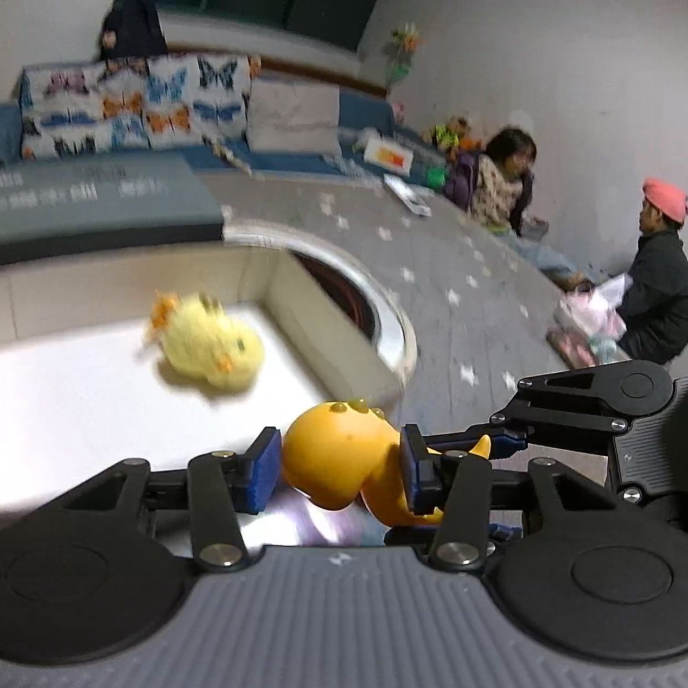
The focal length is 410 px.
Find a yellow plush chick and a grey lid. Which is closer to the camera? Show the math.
Yellow plush chick: at (206, 341), depth: about 26.4 cm
Grey lid: at (77, 212), depth: about 29.1 cm
Comparison: 26.4 < 29.1
Closer: yellow plush chick
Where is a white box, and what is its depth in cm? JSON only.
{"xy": [60, 401], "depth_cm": 23.0}
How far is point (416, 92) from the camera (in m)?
2.416
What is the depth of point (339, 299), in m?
0.447
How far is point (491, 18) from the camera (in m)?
1.839
